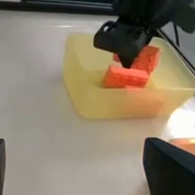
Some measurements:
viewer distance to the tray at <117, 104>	44.8 centimetres
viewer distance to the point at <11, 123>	39.8 centimetres
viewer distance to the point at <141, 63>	51.0 centimetres
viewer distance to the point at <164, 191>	9.6 centimetres
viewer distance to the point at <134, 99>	45.0 centimetres
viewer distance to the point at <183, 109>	54.5 centimetres
